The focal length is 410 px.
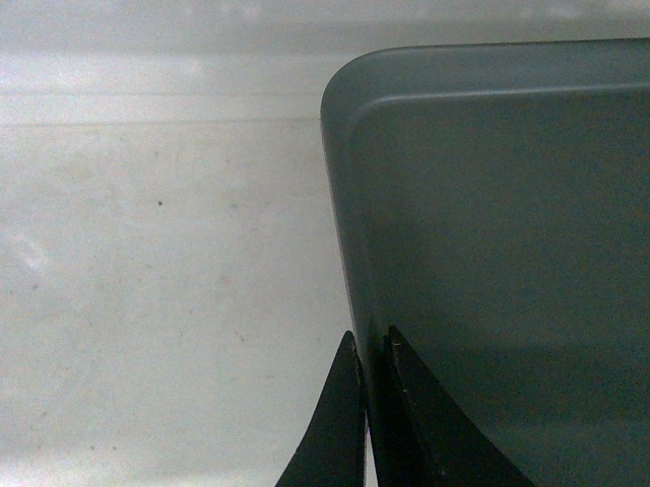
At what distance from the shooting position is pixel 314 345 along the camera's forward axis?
20.5 cm

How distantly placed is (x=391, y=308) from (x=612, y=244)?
71mm

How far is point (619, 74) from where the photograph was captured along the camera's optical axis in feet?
0.50

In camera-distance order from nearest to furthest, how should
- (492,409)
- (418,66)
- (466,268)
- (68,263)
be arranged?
(492,409) < (466,268) < (418,66) < (68,263)

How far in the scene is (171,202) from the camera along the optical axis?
0.835ft

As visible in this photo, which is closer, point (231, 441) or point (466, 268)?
point (466, 268)

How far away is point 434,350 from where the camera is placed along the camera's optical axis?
10.4 cm

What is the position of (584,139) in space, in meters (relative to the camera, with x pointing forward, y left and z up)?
(0.144, -0.090, 0.040)

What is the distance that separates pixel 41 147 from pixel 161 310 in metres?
0.16

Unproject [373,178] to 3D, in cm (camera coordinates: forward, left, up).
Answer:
(13.6, -1.4, 2.5)

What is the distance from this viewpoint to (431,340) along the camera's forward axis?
10.6 cm

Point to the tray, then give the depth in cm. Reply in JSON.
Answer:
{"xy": [508, 254], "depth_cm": 12.0}

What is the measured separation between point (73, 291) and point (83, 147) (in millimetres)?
117

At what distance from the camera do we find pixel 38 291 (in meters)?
0.21

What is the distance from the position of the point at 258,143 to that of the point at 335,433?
25.6 cm

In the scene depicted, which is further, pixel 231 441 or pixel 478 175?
pixel 231 441

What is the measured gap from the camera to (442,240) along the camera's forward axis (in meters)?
0.12

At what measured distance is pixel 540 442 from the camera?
0.299ft
